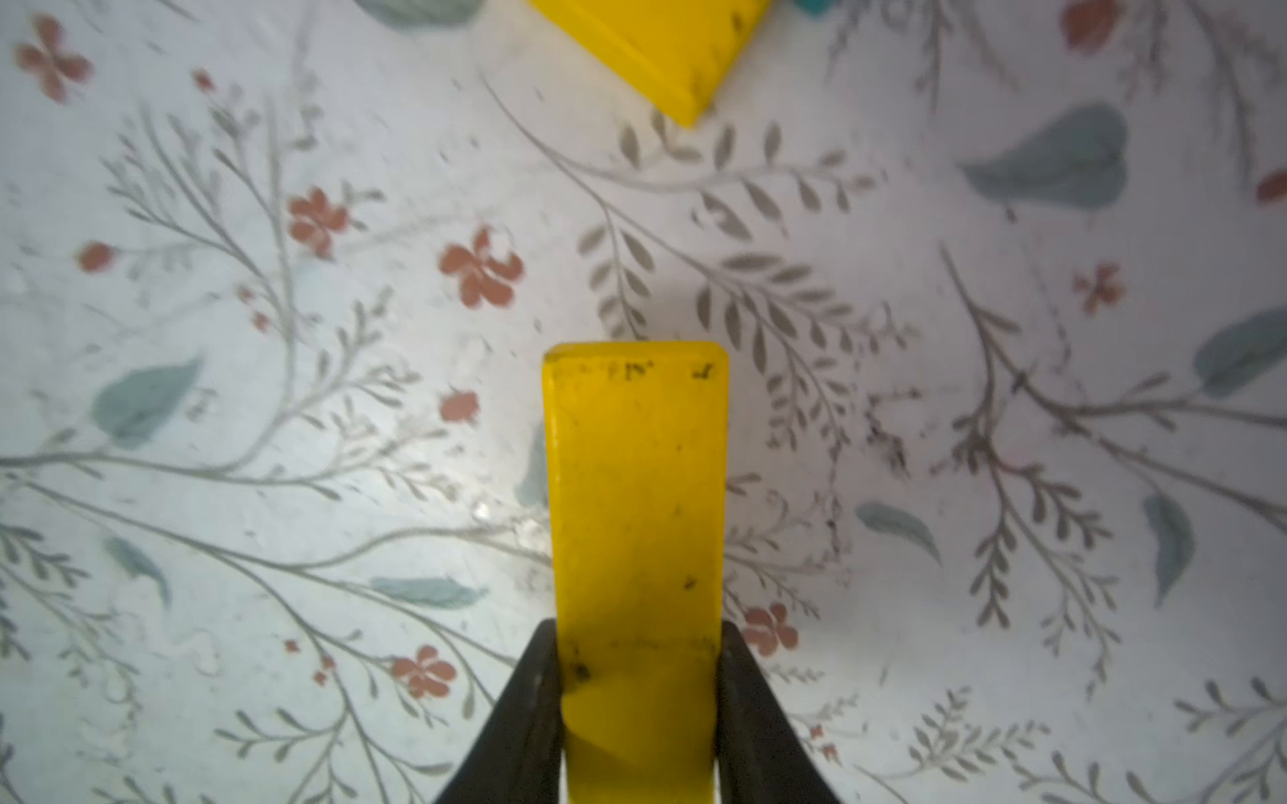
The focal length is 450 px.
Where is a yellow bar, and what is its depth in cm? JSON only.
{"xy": [645, 741], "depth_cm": 8.5}
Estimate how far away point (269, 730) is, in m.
0.120
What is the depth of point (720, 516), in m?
0.079
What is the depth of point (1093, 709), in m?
0.117
